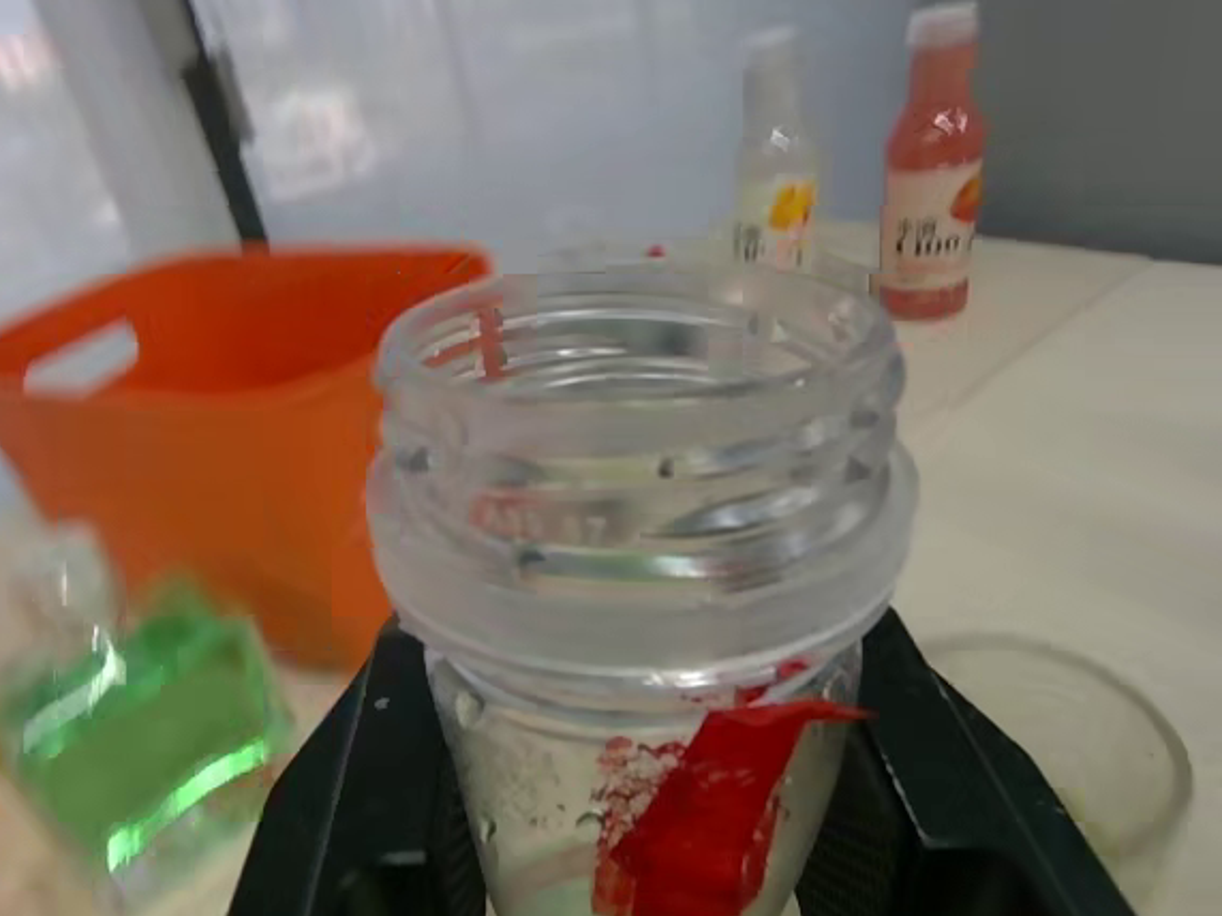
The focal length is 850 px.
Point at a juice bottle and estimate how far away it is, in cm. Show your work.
Location: (938, 133)
Endpoints: (886, 157), (980, 163)
Apparent size = √((980 - 886)² + (163 - 157)²) = 94 px
Physical size ≈ 6.1 cm
Distance from the camera = focal length · physical size / apparent size = 850 · 6.1 / 94 = 55.2 cm
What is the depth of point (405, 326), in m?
0.074
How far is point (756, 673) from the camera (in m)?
0.059
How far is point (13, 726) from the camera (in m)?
0.268
